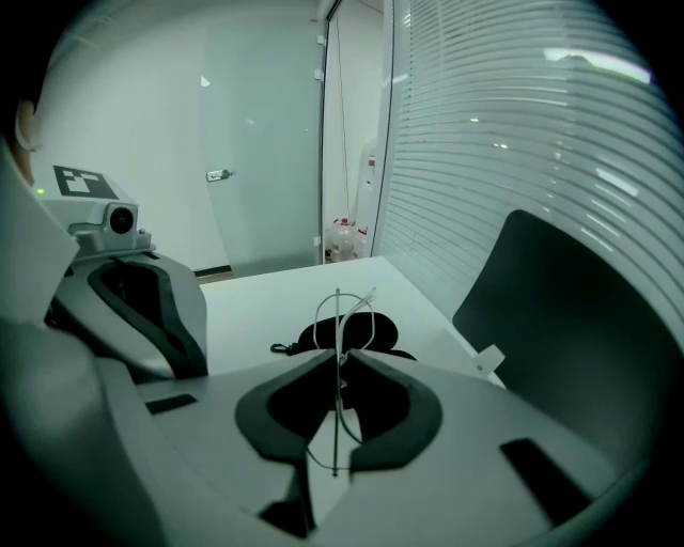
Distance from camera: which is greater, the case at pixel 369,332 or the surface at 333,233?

the surface at 333,233

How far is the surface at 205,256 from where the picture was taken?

117.4cm

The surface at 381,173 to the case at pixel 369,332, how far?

44.3cm

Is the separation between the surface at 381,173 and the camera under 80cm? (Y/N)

Y

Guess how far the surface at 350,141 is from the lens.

124.4cm

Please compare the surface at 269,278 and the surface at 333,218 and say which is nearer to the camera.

the surface at 269,278

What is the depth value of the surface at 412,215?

38.0cm

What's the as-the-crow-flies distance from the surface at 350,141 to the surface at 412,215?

137.1cm

